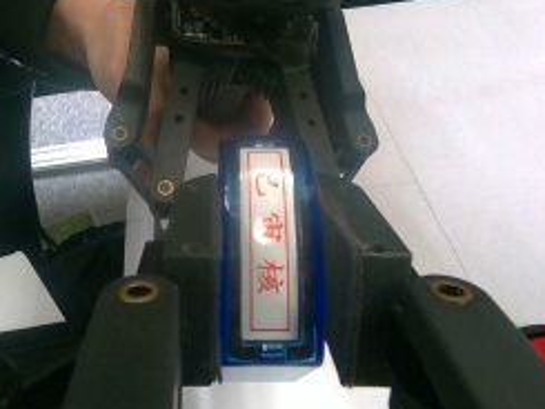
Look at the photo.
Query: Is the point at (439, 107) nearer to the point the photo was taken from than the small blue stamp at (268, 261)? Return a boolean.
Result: false
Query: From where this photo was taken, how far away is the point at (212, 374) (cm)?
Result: 8.0 cm
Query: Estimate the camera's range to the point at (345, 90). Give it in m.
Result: 0.180 m
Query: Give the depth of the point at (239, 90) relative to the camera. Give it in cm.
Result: 19.5 cm
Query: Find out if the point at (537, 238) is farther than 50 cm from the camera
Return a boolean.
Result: false
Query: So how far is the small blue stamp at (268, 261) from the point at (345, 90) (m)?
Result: 0.108 m
